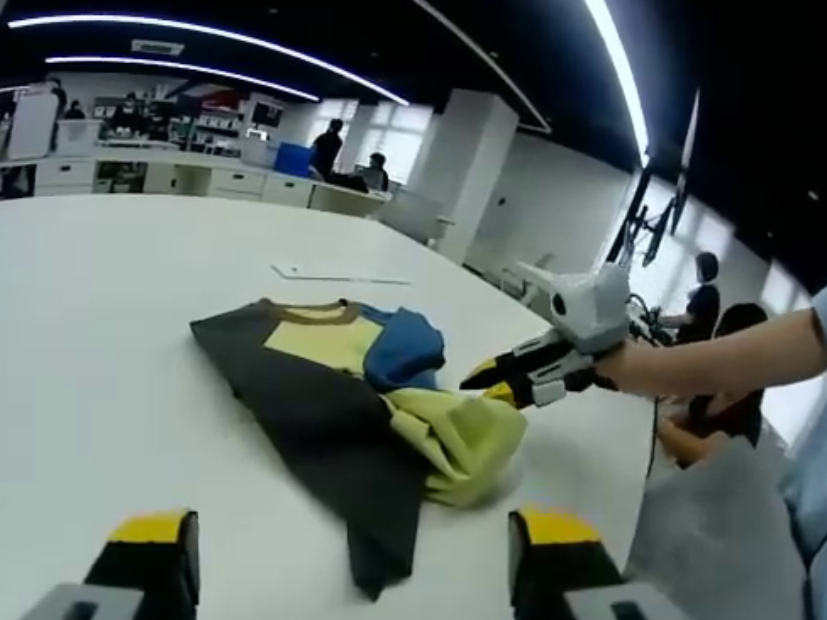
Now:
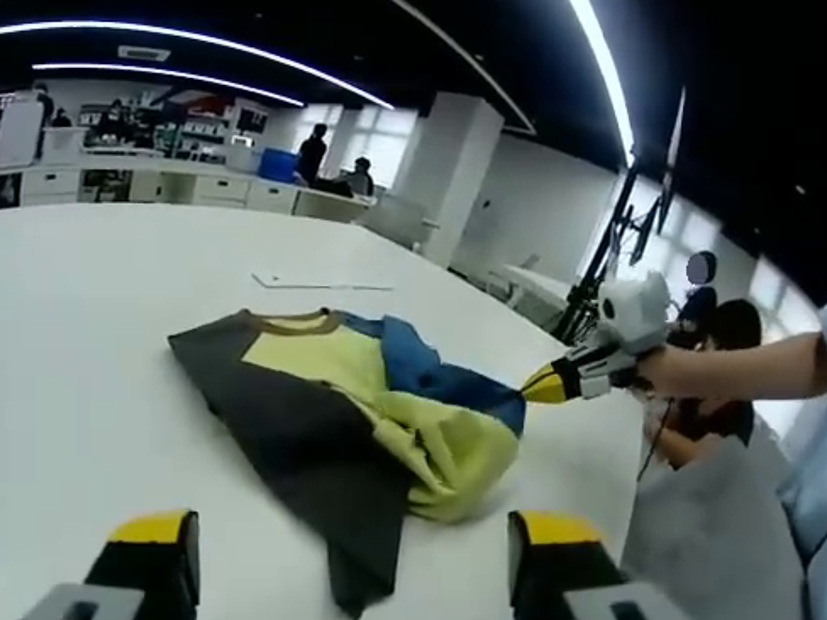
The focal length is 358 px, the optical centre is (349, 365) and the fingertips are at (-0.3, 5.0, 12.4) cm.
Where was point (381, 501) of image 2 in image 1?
[399, 487]
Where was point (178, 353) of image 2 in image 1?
[201, 339]
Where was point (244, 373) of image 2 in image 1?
[267, 359]
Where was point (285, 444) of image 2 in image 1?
[307, 430]
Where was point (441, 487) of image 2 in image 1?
[456, 473]
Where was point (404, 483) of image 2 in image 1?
[421, 471]
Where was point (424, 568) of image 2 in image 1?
[441, 551]
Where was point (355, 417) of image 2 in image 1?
[373, 405]
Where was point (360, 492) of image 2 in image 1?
[378, 477]
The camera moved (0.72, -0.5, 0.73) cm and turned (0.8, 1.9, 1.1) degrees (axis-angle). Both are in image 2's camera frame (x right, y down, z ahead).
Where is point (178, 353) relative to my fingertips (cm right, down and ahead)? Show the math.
Same point in image 1: (201, 339)
Lens distortion: small
With the camera's turn undone = (201, 339) rotated by (-0.8, -1.9, -1.1) degrees = (187, 347)
Parallax in x = 187 - 178 = 9 px, too small to triangulate
Depth ≈ 29.6 cm
Right of the camera ≈ -15.4 cm
Down from the camera ≈ -1.1 cm
Offset = (right, down, depth) - fingertips = (-15.4, -1.1, 29.6) - (-0.3, 5.0, 12.4) = (-15.1, -6.1, 17.2) cm
Would closing now pinch that exact spot? no
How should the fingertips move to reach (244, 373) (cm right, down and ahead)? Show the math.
Same point in image 1: (267, 359)
Lens distortion: too large to triangulate
Depth ≈ 27.2 cm
Right of the camera ≈ -8.2 cm
Down from the camera ≈ 0.7 cm
Offset = (right, down, depth) - fingertips = (-8.2, 0.7, 27.2) - (-0.3, 5.0, 12.4) = (-7.9, -4.3, 14.8) cm
Would closing now pinch that exact spot? no
